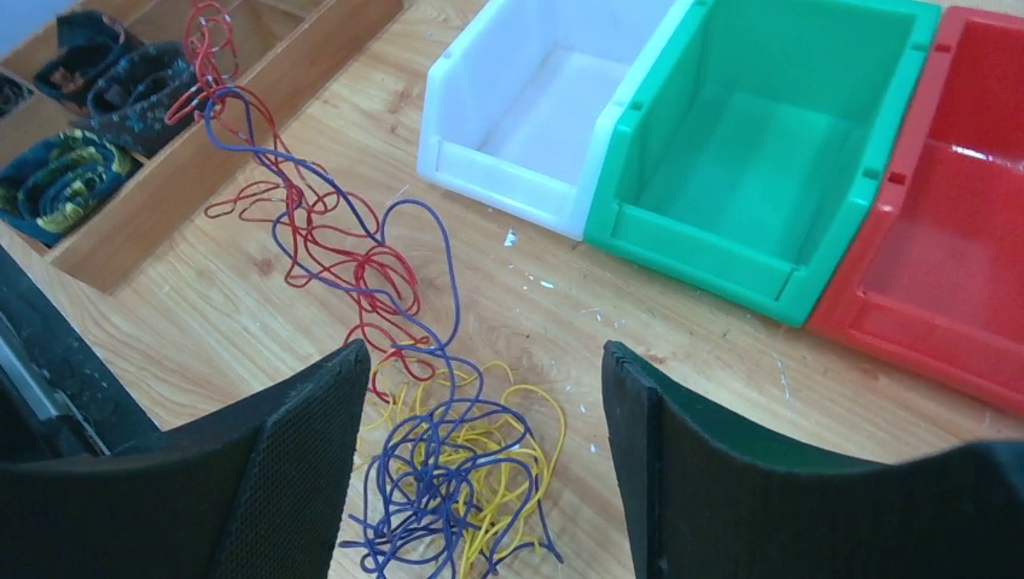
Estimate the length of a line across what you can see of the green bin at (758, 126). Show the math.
Physical size ≈ 12.1 cm
Opposite edges: (646, 77), (884, 173)
Size in pixels = √((884 - 646)² + (173 - 77)²) = 257 px
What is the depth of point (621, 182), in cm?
28.0
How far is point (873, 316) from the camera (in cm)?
23.8
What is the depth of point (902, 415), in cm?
25.3
